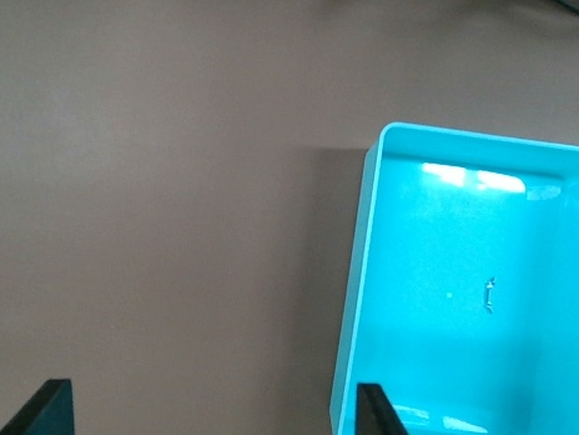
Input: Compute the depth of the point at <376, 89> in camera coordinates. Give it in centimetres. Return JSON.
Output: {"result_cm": 54.1}
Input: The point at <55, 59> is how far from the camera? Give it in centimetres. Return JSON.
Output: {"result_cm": 51.6}
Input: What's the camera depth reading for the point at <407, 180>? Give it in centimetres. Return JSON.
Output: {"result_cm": 54.4}
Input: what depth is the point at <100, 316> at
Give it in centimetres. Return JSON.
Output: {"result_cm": 52.4}
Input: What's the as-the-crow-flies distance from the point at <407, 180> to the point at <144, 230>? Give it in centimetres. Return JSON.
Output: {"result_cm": 29.6}
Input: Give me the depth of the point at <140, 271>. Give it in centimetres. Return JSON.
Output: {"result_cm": 52.6}
